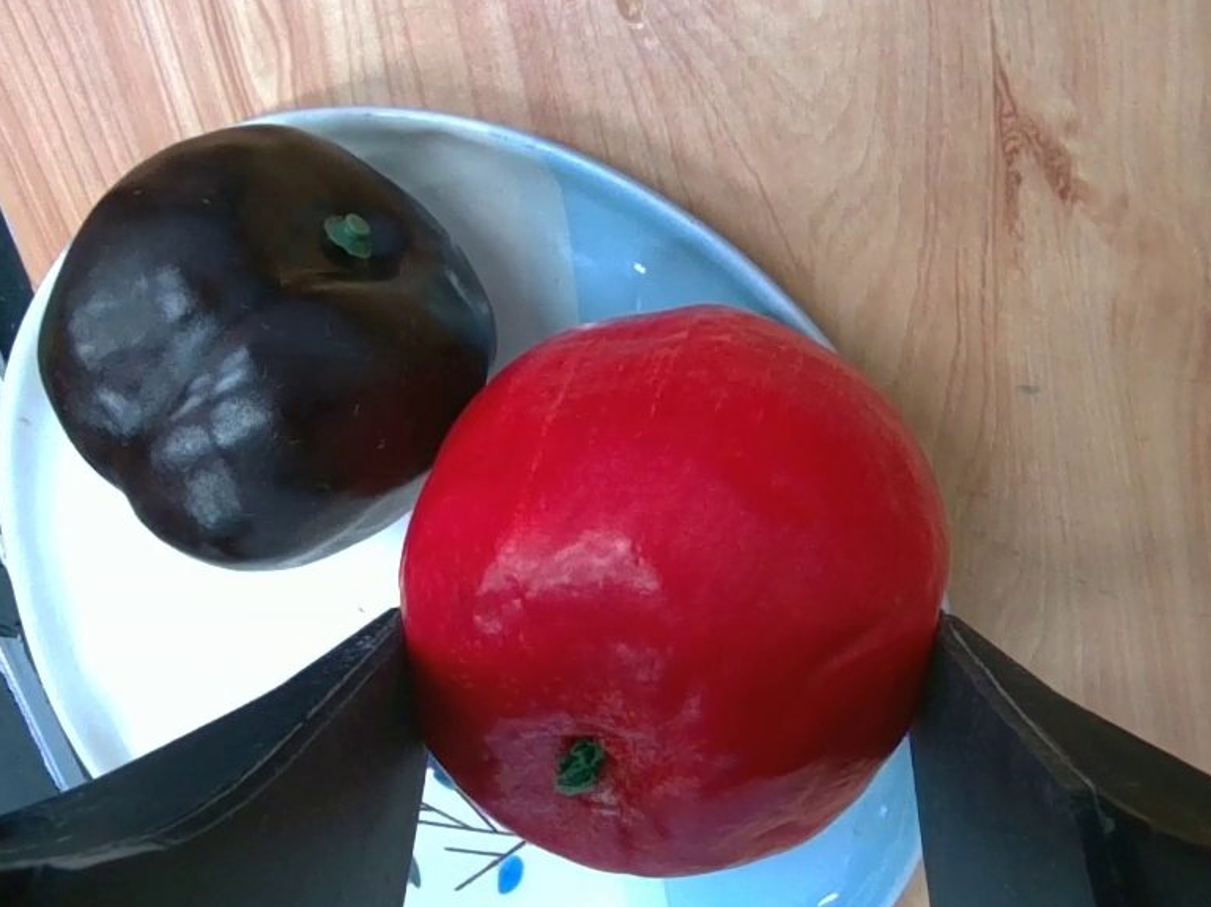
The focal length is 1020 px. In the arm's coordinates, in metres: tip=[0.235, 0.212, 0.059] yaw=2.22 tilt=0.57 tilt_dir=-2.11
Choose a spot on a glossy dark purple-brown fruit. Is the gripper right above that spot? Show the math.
Glossy dark purple-brown fruit: at (260, 337)
Where the gripper would land: (660, 637)
Gap right in the image ≈ -0.050 m
Gap up in the image ≈ 0.044 m
Image right, in the arm's axes = (cos(yaw), sin(yaw)) = (cos(2.22), sin(2.22)) = (-0.605, 0.797)
Image up, in the arm's axes = (-sin(yaw), cos(yaw)) = (-0.797, -0.605)
Move = gap right · image right + gap up · image up = -0.050 · (-0.605, 0.797) + 0.044 · (-0.797, -0.605) = (-0.005, -0.066) m
Goal = tip + move = (0.235, 0.212) + (-0.005, -0.066) = (0.230, 0.146) m
Distance to move = √((-0.005)² + (-0.066)²) = 0.066 m
Lined up (within 0.02 m)? 0.066 ≥ 0.02, so no
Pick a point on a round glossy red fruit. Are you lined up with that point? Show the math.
Round glossy red fruit: at (677, 583)
Where the gripper would land: (660, 637)
Gap right in the image ≈ 0.010 m
Gap up in the image ≈ 0.021 m
Image right, in the arm's axes = (cos(yaw), sin(yaw)) = (cos(2.22), sin(2.22)) = (-0.605, 0.797)
Image up, in the arm's axes = (-sin(yaw), cos(yaw)) = (-0.797, -0.605)
Move = gap right · image right + gap up · image up = 0.010 · (-0.605, 0.797) + 0.021 · (-0.797, -0.605) = (-0.023, -0.005) m
Goal = tip + move = (0.235, 0.212) + (-0.023, -0.005) = (0.212, 0.207) m
Distance to move = √((-0.023)² + (-0.005)²) = 0.024 m
Lined up (within 0.02 m)? 0.024 ≥ 0.02, so no
